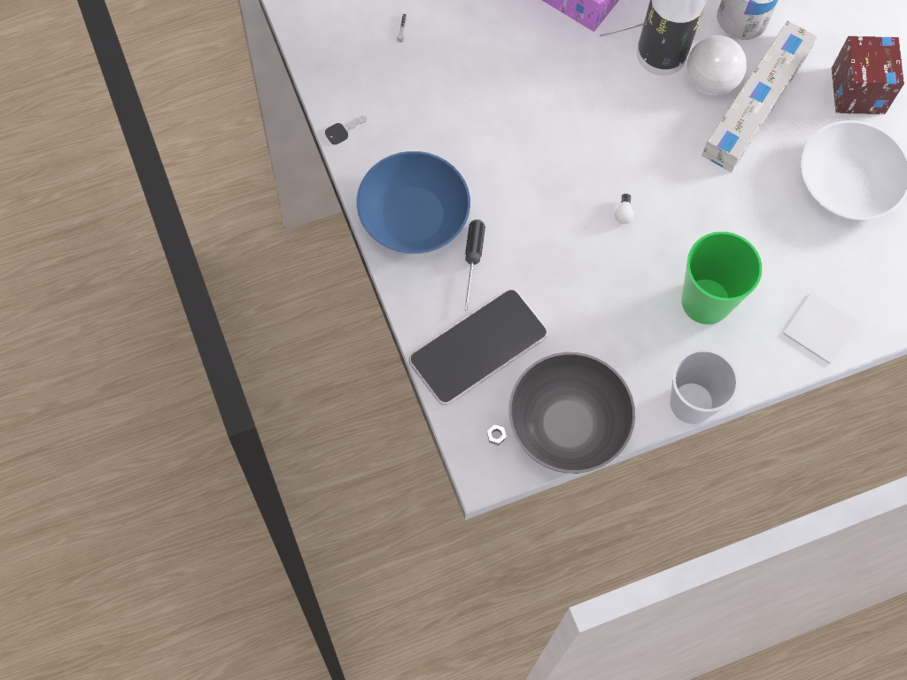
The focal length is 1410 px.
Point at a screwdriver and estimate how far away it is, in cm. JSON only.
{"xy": [474, 249], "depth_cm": 166.1}
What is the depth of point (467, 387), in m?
1.61
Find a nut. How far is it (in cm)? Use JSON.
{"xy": [498, 429], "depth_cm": 159.6}
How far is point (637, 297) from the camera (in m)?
1.67
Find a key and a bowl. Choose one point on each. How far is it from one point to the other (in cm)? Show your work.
Key: at (342, 130), depth ≈ 172.9 cm
Bowl: at (571, 413), depth ≈ 160.8 cm
Gap in the image plane ≈ 43.6 cm
Depth gap = 172.9 − 160.8 = 12.1 cm
Distance = √(gap in the image plane² + depth gap²) = √(43.6² + 12.1²) = 45.2 cm
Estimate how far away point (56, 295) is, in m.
2.62
